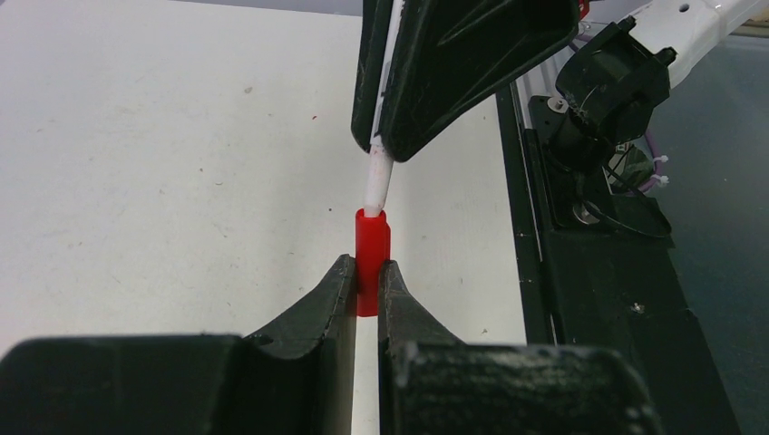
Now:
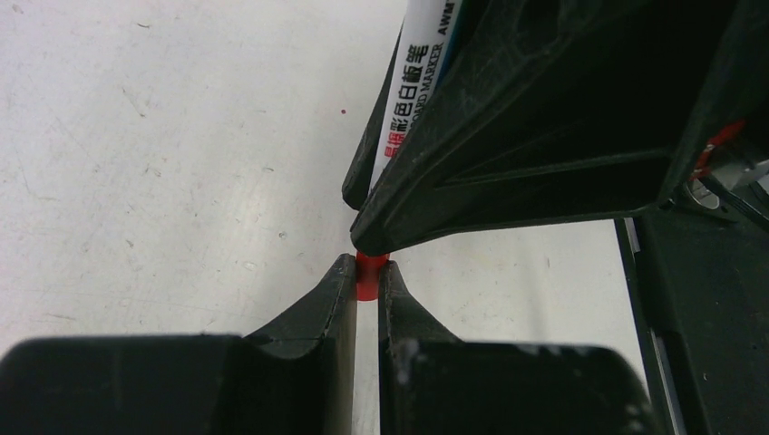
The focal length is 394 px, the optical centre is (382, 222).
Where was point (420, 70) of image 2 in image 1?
moved
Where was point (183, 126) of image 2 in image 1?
[246, 237]
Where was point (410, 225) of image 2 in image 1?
moved
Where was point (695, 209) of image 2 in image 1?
[581, 226]
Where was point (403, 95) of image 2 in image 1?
moved
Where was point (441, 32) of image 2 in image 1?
moved
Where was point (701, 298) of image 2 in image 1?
[580, 288]
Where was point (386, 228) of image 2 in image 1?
moved
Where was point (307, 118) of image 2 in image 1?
[310, 218]
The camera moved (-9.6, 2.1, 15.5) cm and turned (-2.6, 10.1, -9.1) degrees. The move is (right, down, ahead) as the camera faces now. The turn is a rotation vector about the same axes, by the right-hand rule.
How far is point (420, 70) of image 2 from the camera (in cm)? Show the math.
Match in image 1: it moved, so can't triangulate
Depth ≈ 8.1 cm
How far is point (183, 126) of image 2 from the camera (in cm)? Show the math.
Match in image 1: (246, 237)
Lens distortion: small
Corrected for the turn = (246, 237) rotated by (2.6, -10.1, 9.1) degrees = (163, 190)
Parallax in y = 190 - 126 = 64 px
Pixels from centre = 190 - 222 = -32 px
Depth = (focal length × move down - pixels from centre × move ahead) / parallax = (394 × 2.1 - (-32) × 15.5) / 64 = (827.4 - (-496)) / 64 = 1323.4 / 64 = 20.7 cm
